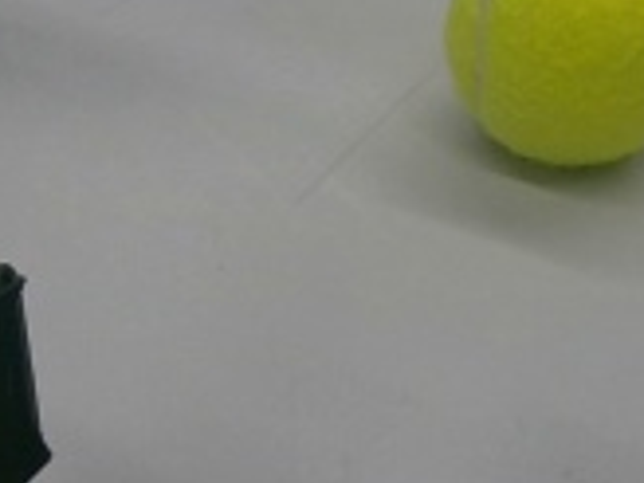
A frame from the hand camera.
> Which sits in front relative to the camera, the point at (214, 80) or the point at (292, 300)?
the point at (292, 300)
> Which sits in front relative to the camera, the point at (159, 131) or the point at (316, 225)?
the point at (316, 225)
> For this image, determine the depth of the point at (465, 9). (in millimetres)
204mm
> Report the depth value at the point at (351, 292). (in millimetres)
190mm
> Judging from the image, how far is the point at (292, 300) from the point at (214, 80) in millimetres?
103mm
> Not the pixel distance, the real one: how far is the point at (351, 292) from the point at (378, 237) in millimetres?
21mm
> Camera distance of the point at (378, 237) in millimetres?
205mm
